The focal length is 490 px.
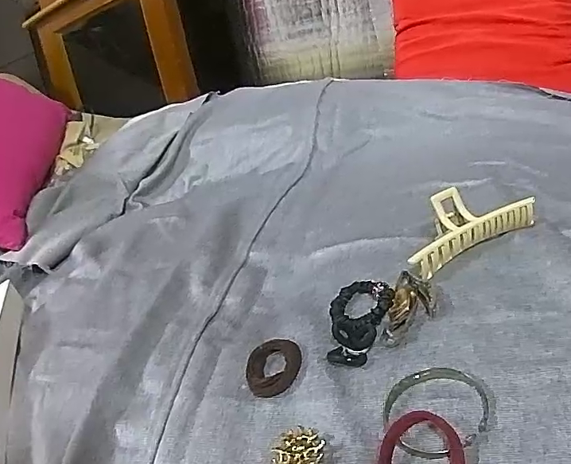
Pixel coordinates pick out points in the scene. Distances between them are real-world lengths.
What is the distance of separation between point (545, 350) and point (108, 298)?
434 mm

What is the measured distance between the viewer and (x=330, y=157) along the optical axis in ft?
2.307

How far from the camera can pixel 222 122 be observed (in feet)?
2.691

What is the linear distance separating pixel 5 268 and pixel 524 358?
717 mm

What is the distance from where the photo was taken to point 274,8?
1.148 metres

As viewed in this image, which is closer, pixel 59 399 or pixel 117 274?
pixel 59 399

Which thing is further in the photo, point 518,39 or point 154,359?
point 518,39

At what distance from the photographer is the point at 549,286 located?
1.094 ft

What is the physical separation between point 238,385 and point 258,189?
36.2 cm

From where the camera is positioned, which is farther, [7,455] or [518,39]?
[518,39]

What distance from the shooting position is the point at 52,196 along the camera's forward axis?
2.535 feet

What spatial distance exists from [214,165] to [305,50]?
1.807 ft

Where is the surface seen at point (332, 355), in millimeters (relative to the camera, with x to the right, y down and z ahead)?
(33, 86, 338)

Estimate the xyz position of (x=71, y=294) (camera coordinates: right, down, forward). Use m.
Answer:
(-0.262, 0.060, 0.555)

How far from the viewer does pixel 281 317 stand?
0.401 meters

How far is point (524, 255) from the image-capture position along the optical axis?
37.4 centimetres

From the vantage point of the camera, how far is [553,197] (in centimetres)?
44.6

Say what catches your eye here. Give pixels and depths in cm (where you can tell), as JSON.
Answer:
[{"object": "brown ring", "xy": [272, 370]}, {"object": "maroon hair band", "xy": [423, 462]}, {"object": "black scrunchie", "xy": [359, 314], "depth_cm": 37.3}, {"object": "red cushion", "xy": [493, 22], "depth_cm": 86.6}, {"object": "gold brooch", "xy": [298, 458], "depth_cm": 27.6}, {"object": "clear bangle", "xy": [439, 412]}]
